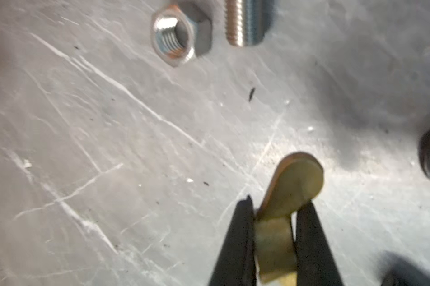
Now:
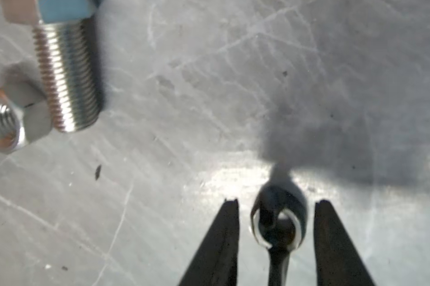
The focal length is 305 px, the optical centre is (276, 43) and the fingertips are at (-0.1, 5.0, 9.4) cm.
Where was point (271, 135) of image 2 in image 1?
out of view
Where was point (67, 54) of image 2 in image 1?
out of view
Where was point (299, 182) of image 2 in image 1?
out of view
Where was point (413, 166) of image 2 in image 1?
out of view
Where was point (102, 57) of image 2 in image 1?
out of view
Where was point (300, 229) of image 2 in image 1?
out of view
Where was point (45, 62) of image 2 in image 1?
out of view
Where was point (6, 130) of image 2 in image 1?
[173, 44]
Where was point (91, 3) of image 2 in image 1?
out of view
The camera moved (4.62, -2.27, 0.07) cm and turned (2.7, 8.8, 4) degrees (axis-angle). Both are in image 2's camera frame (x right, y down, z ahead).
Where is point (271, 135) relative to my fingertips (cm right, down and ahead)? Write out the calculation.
In image 1: out of view, so can't triangulate
Depth by eye ≈ 11.0 cm
Right of the camera ≈ -0.2 cm
Down from the camera ≈ 3.1 cm
Offset = (right, down, depth) - fingertips = (-0.2, 3.1, 11.0) - (-0.1, 5.0, 9.4) = (-0.1, -1.9, 1.6) cm
Would the fingertips close on that exact spot? no
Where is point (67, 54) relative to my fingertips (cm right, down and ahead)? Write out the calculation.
In image 1: out of view, so can't triangulate
Depth by eye ≈ 10.4 cm
Right of the camera = (x - centre x) * depth / focal length = (67 - 276) * 10.4 / 305 = -7.1 cm
Down from the camera = (y - centre y) * depth / focal length = (54 - 43) * 10.4 / 305 = 0.4 cm
Offset = (right, down, depth) - fingertips = (-7.1, 0.4, 10.4) - (-0.1, 5.0, 9.4) = (-7.0, -4.6, 1.0) cm
Would the fingertips close on that exact spot? no
